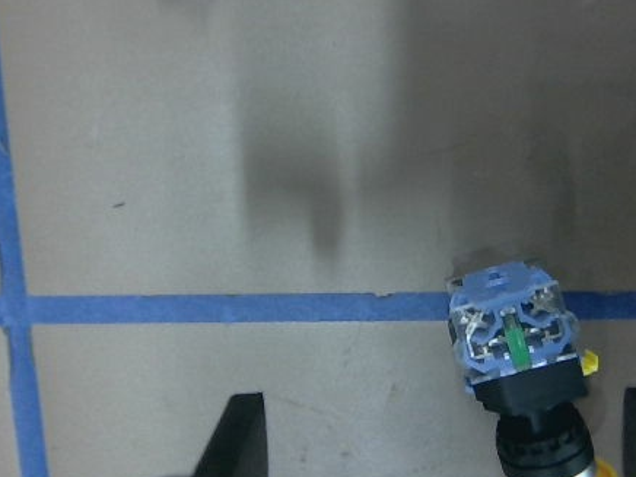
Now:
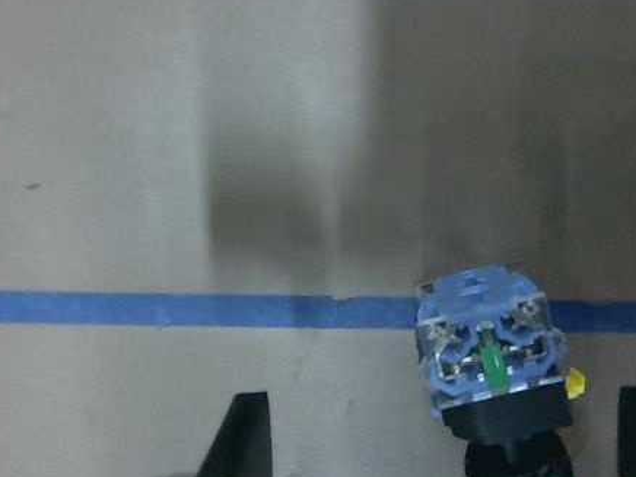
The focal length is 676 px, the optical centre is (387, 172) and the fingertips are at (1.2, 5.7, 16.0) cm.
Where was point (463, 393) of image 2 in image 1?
[492, 370]
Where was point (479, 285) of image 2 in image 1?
[501, 278]
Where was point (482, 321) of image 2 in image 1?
[505, 307]
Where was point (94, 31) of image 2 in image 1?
[169, 72]
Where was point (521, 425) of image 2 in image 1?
[543, 397]
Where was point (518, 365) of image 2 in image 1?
[538, 344]
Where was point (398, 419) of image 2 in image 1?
[436, 400]
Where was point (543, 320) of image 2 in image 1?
[558, 304]
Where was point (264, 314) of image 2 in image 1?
[317, 310]
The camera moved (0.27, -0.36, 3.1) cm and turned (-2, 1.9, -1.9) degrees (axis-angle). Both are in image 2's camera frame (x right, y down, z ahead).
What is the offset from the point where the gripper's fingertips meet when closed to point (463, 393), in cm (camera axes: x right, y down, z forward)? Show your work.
In image 1: (492, 370)
Lens distortion: small
Corrected for the turn = (492, 370) rotated by (2, -1.9, 1.9) degrees = (462, 347)
Disparity in y = 347 - 393 = -46 px
Pixels from centre = 347 - 172 = 175 px
Depth = (focal length * move down - pixels from centre * move ahead) / disparity = (676 * (-0.36) - 175 * 3.1) / (-46) = (-243.36 - 542.5) / (-46) = -785.86 / (-46) = 17.1 cm
Right of the camera = (x - centre x) * depth / focal length = (463 - 387) * 17.1 / 676 = 1.9 cm
Down from the camera = (y - centre y) * depth / focal length = (393 - 172) * 17.1 / 676 = 5.6 cm
Offset = (right, down, depth) - fingertips = (1.9, 5.6, 17.1) - (1.2, 5.7, 16.0) = (0.7, -0.1, 1.1) cm
Is that point where the fingertips would close? maybe
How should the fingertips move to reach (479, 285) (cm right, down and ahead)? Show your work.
In image 1: (501, 278)
Lens distortion: small
Corrected for the turn = (501, 278) rotated by (2, -1.9, 1.9) degrees = (474, 257)
Disparity in y = 257 - 285 = -28 px
Pixels from centre = 257 - 172 = 85 px
Depth = (focal length * move down - pixels from centre * move ahead) / disparity = (676 * (-0.36) - 85 * 3.1) / (-28) = (-243.36 - 263.5) / (-28) = -506.86 / (-28) = 18.1 cm
Right of the camera = (x - centre x) * depth / focal length = (479 - 387) * 18.1 / 676 = 2.5 cm
Down from the camera = (y - centre y) * depth / focal length = (285 - 172) * 18.1 / 676 = 3.0 cm
Offset = (right, down, depth) - fingertips = (2.5, 3.0, 18.1) - (1.2, 5.7, 16.0) = (1.3, -2.7, 2.1) cm
Is that point where the fingertips would close? no
